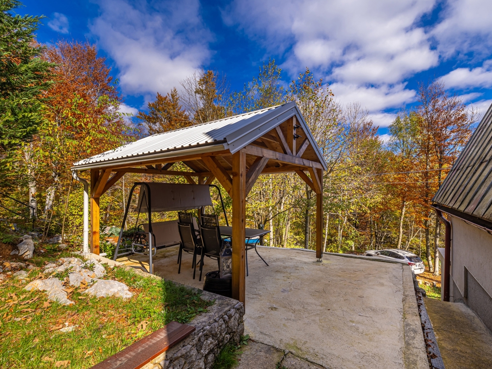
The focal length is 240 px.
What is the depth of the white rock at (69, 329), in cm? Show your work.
Edge pixels: (59, 330), (77, 326)
True size ~ 15.7 cm
Apparent size = sqrt((77 - 59)**2 + (330 - 326)**2) = 18 px
Depth = focal length * true size / apparent size = 240 * 15.7 / 18 = 209.3 cm
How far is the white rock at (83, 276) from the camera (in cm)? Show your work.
Edge pixels: (69, 282), (95, 274)
True size ~ 33.7 cm
Apparent size = sqrt((95 - 69)**2 + (282 - 274)**2) = 27 px
Depth = focal length * true size / apparent size = 240 * 33.7 / 27 = 299.6 cm
